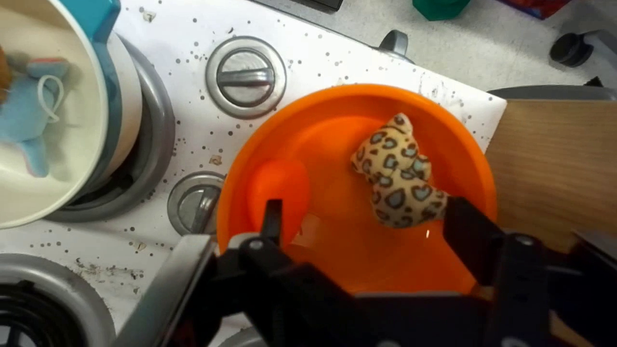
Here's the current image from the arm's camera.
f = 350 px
Measured across, the small leopard-print plush comes to 3.8 cm.
The length of the small leopard-print plush is about 6.1 cm.
Measured point to point, the orange bowl at x=354, y=93 and the blue toy at x=29, y=106 are 18.0 cm apart.
